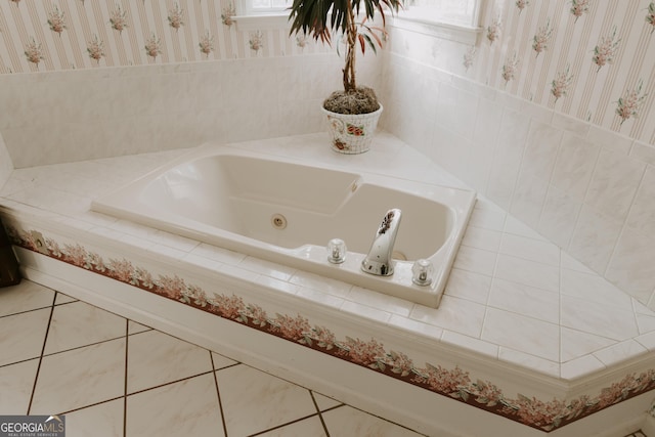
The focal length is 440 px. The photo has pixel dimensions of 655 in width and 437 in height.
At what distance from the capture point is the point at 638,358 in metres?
1.20

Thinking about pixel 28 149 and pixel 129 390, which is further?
pixel 28 149

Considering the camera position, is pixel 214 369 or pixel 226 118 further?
pixel 226 118

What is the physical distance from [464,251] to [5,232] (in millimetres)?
1956

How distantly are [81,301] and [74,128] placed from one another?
89 centimetres

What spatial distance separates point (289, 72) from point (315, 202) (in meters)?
0.84

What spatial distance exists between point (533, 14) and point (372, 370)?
1.39m

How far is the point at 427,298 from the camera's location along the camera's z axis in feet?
4.35

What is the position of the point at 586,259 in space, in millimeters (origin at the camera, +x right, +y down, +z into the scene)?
(910, 144, 1529)

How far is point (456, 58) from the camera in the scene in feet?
6.60

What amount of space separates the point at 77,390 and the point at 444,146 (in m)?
1.90

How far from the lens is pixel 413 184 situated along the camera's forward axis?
1950 mm

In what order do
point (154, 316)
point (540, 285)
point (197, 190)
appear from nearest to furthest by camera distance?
point (540, 285) < point (154, 316) < point (197, 190)

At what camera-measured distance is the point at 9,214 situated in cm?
191

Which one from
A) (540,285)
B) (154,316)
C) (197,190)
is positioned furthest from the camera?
(197,190)

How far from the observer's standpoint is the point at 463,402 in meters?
1.32

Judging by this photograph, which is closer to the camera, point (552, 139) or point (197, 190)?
point (552, 139)

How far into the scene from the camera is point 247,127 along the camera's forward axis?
8.41 ft

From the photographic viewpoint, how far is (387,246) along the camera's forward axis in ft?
4.42

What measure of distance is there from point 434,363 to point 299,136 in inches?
68.2

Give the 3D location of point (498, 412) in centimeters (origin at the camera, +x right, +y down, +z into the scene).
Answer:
(50, 57, 128)

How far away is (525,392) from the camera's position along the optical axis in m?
1.21

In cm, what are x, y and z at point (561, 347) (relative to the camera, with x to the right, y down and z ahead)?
(65, 36, 121)
